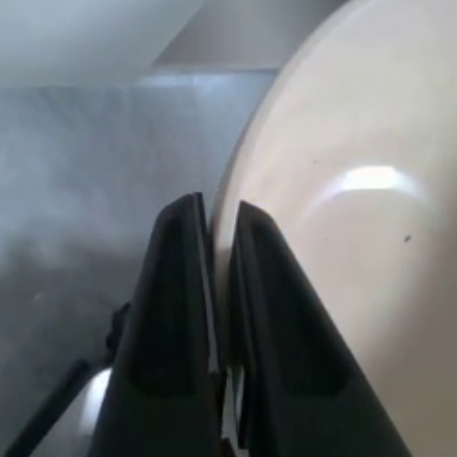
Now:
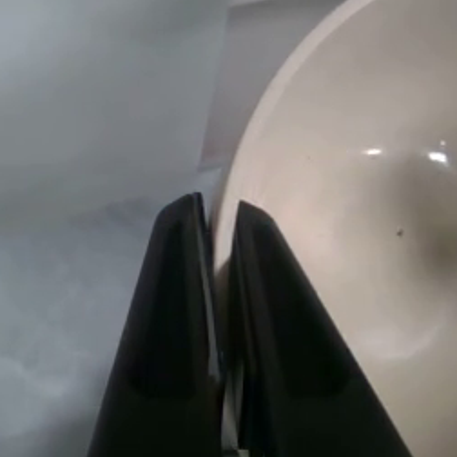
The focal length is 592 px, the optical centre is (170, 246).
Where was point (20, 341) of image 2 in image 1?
out of view
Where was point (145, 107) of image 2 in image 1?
[150, 12]
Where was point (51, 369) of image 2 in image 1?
out of view
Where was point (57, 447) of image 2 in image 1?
out of view
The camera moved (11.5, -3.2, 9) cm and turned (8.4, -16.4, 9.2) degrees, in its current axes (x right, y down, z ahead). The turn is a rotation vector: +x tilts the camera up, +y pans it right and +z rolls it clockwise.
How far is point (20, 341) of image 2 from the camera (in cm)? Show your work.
Match in image 1: out of view, so can't triangulate
Depth ≈ 70.4 cm
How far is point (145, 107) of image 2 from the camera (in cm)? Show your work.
Match in image 1: (150, 12)
Lens distortion: small
Without the rotation = (150, 12) rotated by (-8.4, 16.4, -9.2) degrees = (289, 96)
Disparity in x = 289 - 145 = 144 px
Pixels from centre = 289 - 170 = 119 px
Depth = (focal length · move right - pixels from centre · move ahead) / disparity = (592 · 11.5 - 119 · 9) / 144 = (6808 - 1071) / 144 = 5737 / 144 = 39.8 cm
